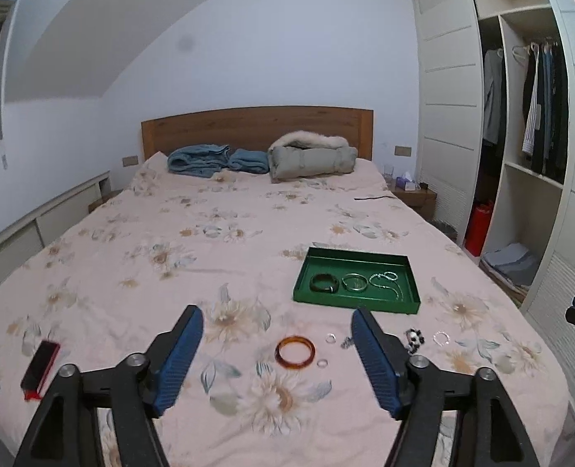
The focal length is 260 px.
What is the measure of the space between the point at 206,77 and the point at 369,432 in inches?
84.82

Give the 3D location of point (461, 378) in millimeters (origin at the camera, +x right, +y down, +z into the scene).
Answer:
(61, 49, 63)

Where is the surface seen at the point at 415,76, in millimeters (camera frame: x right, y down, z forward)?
(1101, -1334, 1674)

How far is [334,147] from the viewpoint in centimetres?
153.5

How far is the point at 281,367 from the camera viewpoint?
411 mm

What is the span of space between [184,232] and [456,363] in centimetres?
94.0

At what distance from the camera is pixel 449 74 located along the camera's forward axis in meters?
1.31

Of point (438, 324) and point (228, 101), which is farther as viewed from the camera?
point (228, 101)

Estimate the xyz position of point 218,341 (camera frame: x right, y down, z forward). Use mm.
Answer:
(-135, 213, 457)

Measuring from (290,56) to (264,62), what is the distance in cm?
19.8

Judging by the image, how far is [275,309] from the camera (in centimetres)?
55.2

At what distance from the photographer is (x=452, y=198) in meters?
1.57

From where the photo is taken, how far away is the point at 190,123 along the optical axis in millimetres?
1751

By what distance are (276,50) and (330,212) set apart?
56.00 inches

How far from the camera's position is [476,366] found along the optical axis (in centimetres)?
35.4

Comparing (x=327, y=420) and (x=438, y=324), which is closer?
(x=327, y=420)

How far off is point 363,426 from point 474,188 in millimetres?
1602

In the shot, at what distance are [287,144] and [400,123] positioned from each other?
1.05 metres

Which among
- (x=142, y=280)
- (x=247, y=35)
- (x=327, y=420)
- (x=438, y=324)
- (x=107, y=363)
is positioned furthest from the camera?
(x=247, y=35)

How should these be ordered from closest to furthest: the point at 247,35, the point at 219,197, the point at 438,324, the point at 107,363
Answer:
the point at 107,363
the point at 438,324
the point at 219,197
the point at 247,35

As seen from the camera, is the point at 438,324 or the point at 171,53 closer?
the point at 438,324

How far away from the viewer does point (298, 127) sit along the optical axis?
180.7 cm

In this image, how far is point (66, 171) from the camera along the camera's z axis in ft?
4.36
